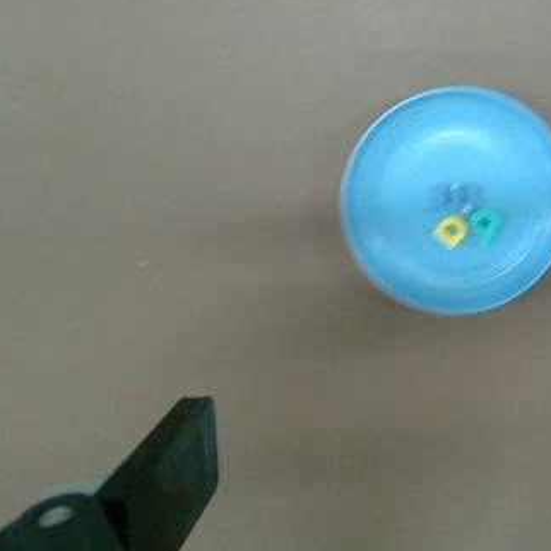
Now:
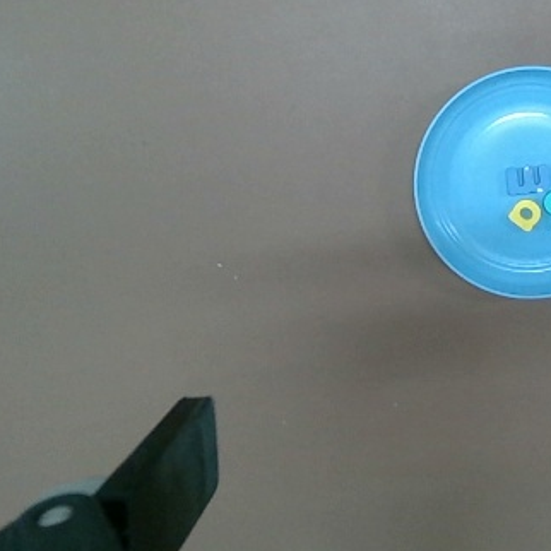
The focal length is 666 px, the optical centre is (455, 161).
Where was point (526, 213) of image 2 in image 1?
[451, 229]
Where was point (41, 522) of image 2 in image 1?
on the gripper
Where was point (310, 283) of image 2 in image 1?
[235, 285]
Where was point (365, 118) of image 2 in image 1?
[298, 127]
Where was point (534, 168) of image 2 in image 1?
[463, 186]
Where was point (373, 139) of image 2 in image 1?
[306, 147]
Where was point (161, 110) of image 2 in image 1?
[91, 104]
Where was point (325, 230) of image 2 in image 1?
[253, 234]
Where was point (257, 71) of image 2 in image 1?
[192, 72]
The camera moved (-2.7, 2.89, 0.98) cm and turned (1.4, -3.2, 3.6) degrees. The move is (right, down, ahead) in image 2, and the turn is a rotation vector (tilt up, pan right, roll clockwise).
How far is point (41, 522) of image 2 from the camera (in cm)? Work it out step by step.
Match in image 1: it moves with the camera, so can't triangulate
Estimated depth ≈ 10.1 cm
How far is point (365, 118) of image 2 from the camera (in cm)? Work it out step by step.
Match in image 1: (298, 127)
Lens distortion: small
Without the rotation = (298, 127) rotated by (-1.4, 3.2, -3.6) degrees = (336, 152)
Disparity in y = 152 - 118 = 34 px
Pixels from centre = 152 - 161 = -9 px
Depth = (focal length × move down - pixels from centre × move ahead) / disparity = (666 × 2.89 - (-9) × 0.98) / 34 = (1924.74 - (-8.82)) / 34 = 1933.56 / 34 = 56.9 cm
